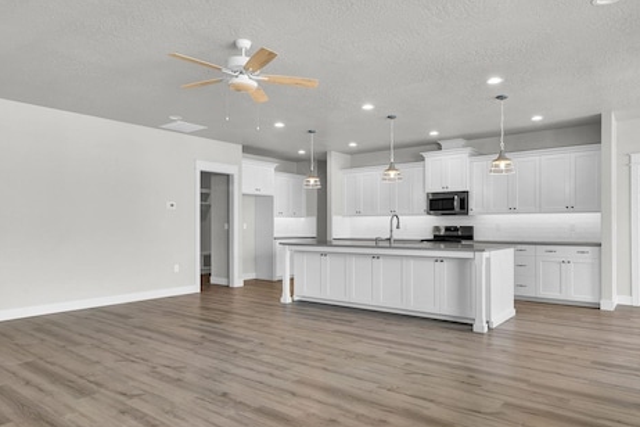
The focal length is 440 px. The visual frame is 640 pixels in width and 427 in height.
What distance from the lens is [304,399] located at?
302 centimetres

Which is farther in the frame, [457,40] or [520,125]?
[520,125]

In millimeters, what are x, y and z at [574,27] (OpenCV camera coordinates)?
(1972, -1445, 3333)

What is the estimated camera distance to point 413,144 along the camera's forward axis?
336 inches

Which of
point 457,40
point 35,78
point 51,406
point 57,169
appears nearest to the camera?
point 51,406

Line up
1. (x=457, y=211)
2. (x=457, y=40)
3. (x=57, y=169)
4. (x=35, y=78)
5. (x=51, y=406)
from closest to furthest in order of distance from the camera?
(x=51, y=406) → (x=457, y=40) → (x=35, y=78) → (x=57, y=169) → (x=457, y=211)

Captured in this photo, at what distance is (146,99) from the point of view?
17.8 feet

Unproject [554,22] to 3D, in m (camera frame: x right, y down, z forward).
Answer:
(1.78, -1.45, 3.27)

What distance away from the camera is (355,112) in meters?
6.00

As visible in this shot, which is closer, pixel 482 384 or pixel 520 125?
pixel 482 384

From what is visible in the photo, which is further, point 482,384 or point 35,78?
point 35,78

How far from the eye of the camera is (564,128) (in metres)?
6.91

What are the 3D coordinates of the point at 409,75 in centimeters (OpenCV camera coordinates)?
(93, -143, 450)

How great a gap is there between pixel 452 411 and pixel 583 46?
10.4 ft

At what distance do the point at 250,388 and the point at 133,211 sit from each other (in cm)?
454

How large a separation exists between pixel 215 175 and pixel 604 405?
25.7 ft

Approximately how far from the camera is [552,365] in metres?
3.67

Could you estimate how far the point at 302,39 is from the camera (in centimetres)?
361

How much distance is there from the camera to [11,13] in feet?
10.6

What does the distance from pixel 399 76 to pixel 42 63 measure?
3.48m

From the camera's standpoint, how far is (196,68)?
4.29m

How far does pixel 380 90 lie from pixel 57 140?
173 inches

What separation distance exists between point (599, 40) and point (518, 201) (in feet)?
12.9
